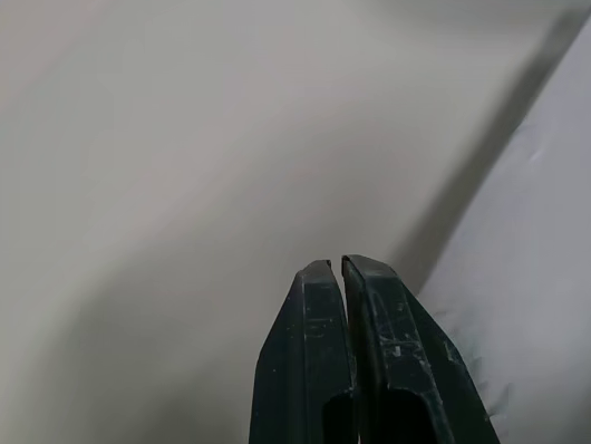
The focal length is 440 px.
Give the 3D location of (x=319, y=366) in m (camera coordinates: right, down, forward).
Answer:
(0.004, 0.021, 0.065)

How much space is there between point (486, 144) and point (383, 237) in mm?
48

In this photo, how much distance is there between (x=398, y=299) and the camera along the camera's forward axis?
2.98 inches

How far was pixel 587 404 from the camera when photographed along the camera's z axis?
0.377 feet

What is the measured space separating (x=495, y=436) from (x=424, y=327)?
19 millimetres

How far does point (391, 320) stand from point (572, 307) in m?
0.08

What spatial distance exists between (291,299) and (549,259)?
8.9cm

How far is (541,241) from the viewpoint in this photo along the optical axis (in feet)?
0.42

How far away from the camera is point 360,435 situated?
0.07 metres

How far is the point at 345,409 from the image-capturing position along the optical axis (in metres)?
0.06

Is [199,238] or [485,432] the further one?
[199,238]

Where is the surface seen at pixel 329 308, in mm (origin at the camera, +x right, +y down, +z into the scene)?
(6, 15, 76)

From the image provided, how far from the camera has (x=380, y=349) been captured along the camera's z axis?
0.220 feet

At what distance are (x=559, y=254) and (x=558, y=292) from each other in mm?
11

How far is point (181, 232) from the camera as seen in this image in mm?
189

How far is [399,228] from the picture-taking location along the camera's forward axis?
0.495 ft

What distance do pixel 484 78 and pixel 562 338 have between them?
0.314 ft

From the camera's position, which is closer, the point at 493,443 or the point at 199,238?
the point at 493,443

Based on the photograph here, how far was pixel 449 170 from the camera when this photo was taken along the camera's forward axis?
0.15 meters

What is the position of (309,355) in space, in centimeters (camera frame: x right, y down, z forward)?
(0.2, 2.0, 6.6)
